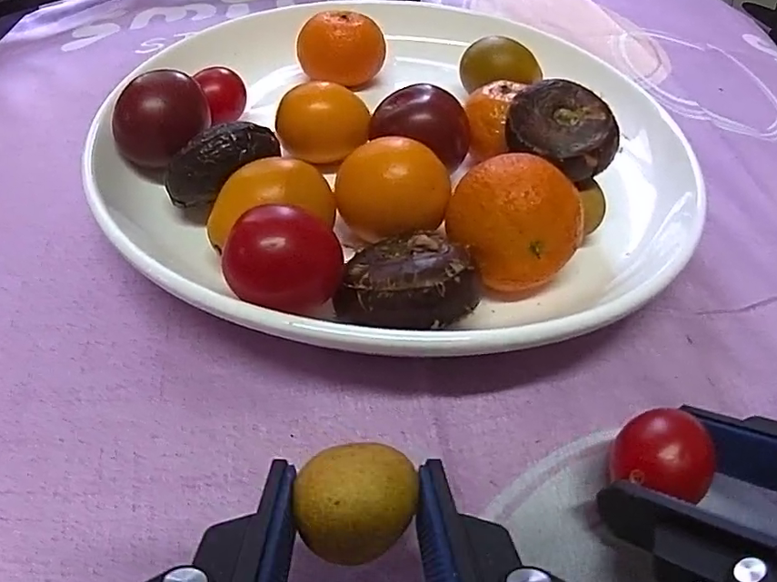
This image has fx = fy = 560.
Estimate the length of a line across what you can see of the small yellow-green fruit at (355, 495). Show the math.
Actual span ~ 2.6 cm
Opposite edges: (355, 443), (355, 566)
Apparent span = 566 - 443 = 123 px
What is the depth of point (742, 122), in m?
0.292
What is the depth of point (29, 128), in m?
0.250
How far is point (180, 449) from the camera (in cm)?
15.2
